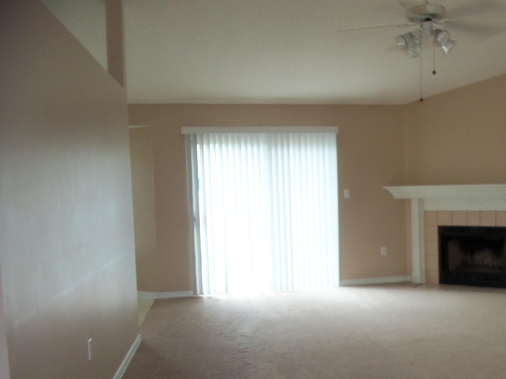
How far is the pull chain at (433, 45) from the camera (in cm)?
419.0
